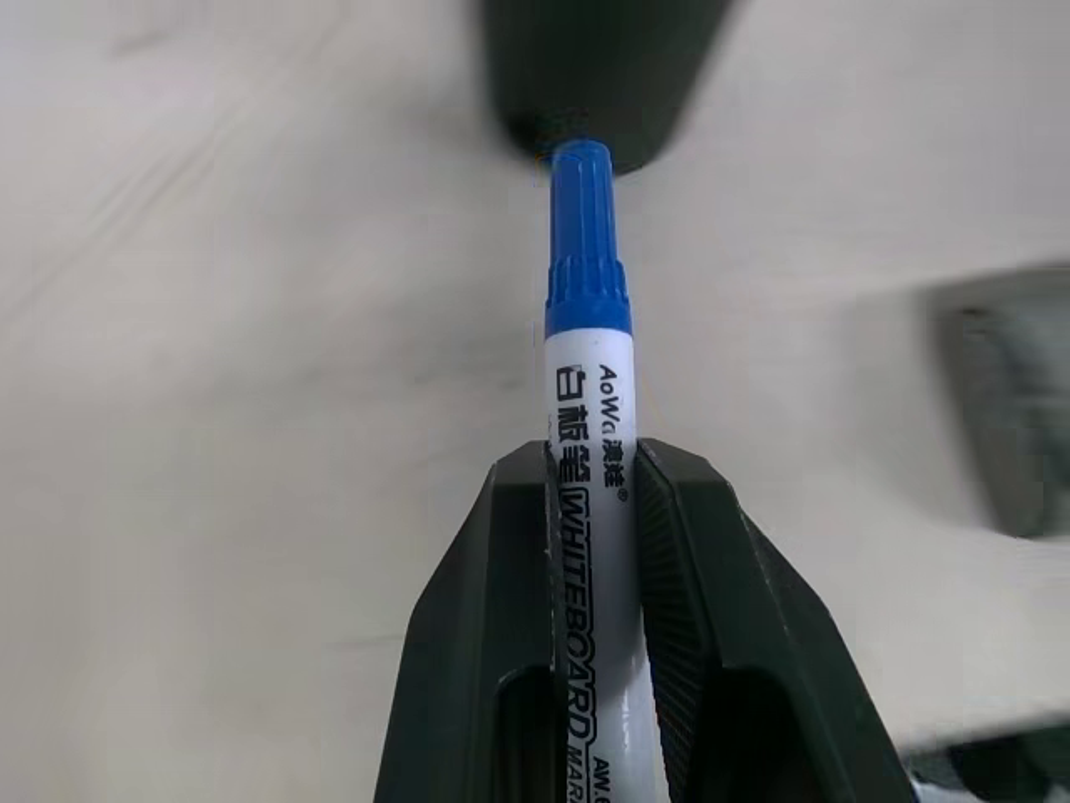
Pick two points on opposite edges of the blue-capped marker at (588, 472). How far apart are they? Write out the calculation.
Real span ~ 1.0 cm
Endpoints: (559, 474), (632, 470)
Span in pixels = sqrt((632 - 559)**2 + (474 - 470)**2) = 73 px
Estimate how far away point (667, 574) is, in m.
0.07
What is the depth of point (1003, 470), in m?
0.16
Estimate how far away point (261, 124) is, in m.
0.20
